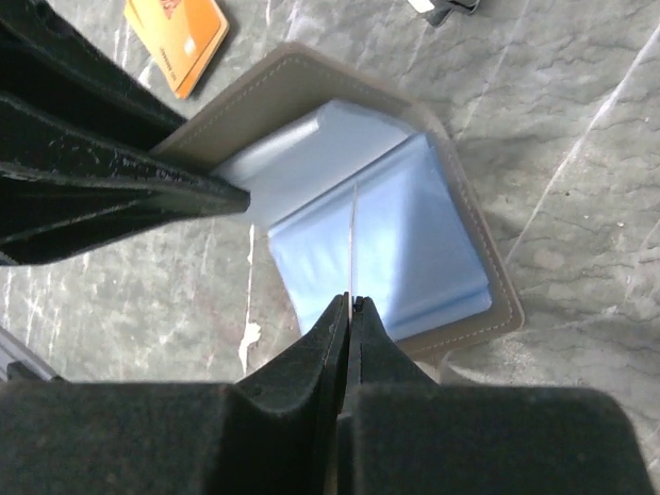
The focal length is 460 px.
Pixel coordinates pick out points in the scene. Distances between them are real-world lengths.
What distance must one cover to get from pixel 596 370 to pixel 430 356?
0.061 meters

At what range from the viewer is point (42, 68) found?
0.126 meters

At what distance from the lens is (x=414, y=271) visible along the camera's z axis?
6.44 inches

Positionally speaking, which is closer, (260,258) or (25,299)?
(260,258)

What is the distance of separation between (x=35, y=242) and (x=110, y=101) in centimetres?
5.9

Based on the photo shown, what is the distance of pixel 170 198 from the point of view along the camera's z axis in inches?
6.34

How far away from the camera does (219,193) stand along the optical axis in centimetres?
16.8

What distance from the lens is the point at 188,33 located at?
0.853 feet

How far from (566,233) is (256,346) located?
0.577 ft

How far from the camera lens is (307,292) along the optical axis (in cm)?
20.5

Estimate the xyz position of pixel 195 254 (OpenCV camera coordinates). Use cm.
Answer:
(-8.2, 0.5, 29.1)

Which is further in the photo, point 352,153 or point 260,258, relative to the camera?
point 260,258

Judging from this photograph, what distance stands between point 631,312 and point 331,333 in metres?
0.102

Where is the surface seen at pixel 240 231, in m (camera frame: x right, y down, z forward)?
(-0.049, -0.009, 0.261)

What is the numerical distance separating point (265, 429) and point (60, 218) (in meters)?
0.137

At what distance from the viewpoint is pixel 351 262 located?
18.0cm

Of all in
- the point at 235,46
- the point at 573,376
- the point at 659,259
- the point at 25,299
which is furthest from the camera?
the point at 25,299

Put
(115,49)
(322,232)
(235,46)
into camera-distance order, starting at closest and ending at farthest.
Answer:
(322,232) → (235,46) → (115,49)

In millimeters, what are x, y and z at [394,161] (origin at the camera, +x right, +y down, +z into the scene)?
(22, -30, 158)

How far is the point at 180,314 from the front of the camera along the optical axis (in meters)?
0.308

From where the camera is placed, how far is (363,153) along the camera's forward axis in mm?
158

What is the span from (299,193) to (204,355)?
0.159 m
